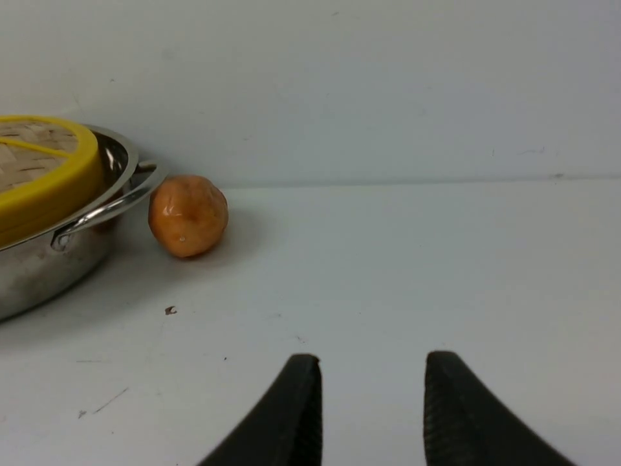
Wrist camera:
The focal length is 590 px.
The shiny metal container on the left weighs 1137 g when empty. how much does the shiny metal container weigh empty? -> It weighs 1137 g when empty.
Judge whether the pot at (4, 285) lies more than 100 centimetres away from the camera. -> no
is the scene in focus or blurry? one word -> Focused
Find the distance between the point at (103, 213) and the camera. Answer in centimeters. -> approx. 43.9 centimetres
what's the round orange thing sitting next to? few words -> A shiny metal pot
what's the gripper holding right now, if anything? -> The gripper isn't holding anything.
